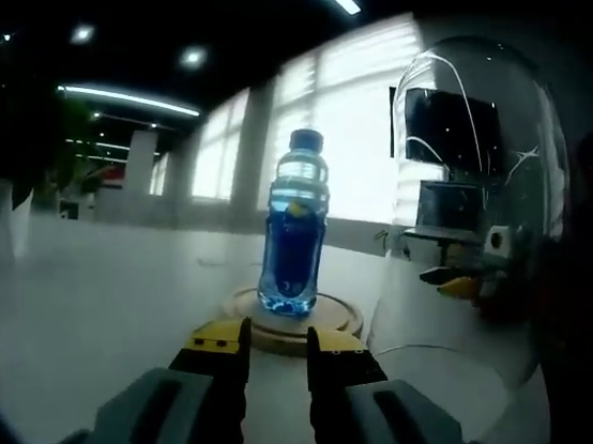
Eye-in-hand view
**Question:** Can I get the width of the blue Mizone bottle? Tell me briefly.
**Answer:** That'd be about 6.2 cm.

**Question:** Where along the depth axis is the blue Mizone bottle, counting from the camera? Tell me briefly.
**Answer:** The camera is 22.6 cm from the blue Mizone bottle.

